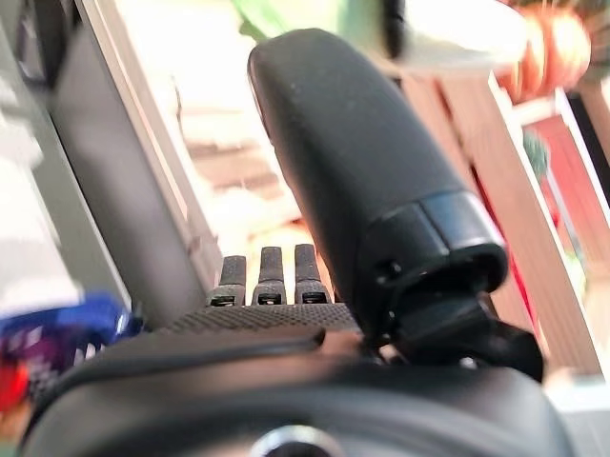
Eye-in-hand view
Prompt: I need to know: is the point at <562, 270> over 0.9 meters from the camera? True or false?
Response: False

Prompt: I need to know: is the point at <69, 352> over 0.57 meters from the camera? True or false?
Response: False

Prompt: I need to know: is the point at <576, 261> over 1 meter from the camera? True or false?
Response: False

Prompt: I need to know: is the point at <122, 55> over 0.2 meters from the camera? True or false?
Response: True

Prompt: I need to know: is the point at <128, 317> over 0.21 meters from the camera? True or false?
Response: True

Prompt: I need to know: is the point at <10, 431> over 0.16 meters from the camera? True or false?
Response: True

